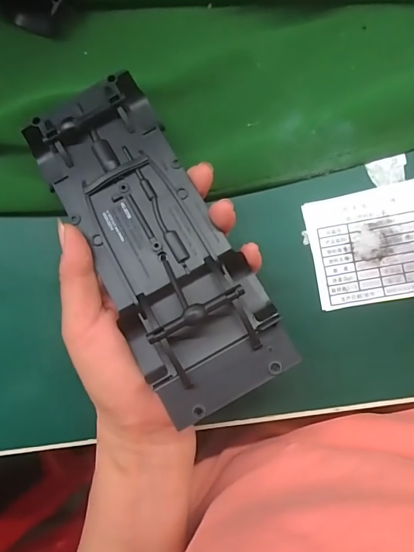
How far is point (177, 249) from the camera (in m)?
0.211
